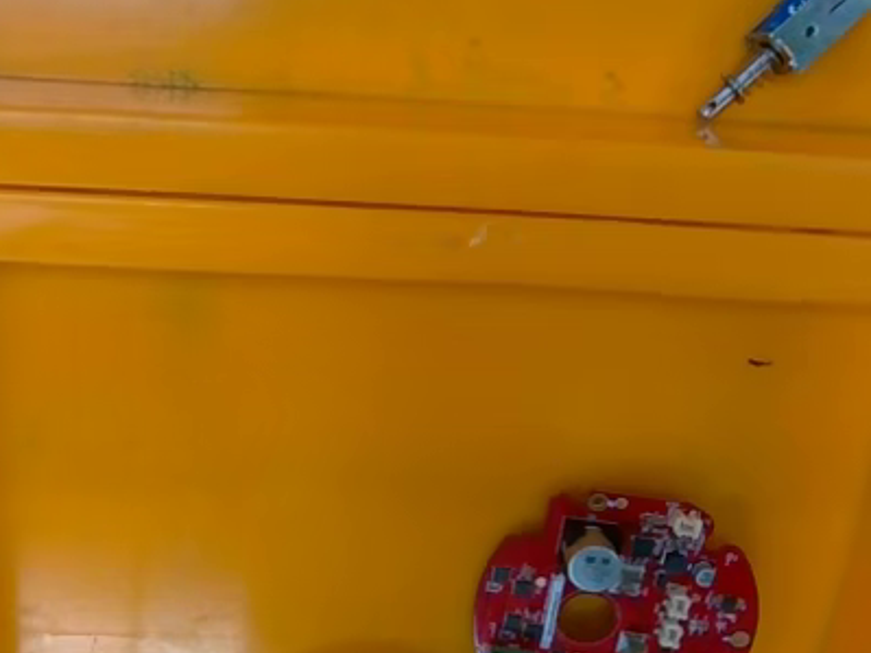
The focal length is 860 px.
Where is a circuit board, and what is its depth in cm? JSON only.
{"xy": [640, 606], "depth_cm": 28.0}
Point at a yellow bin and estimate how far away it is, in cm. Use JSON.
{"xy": [204, 236], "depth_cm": 18.0}
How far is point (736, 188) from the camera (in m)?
0.180
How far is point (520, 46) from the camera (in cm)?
22.8
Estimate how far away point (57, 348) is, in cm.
25.4
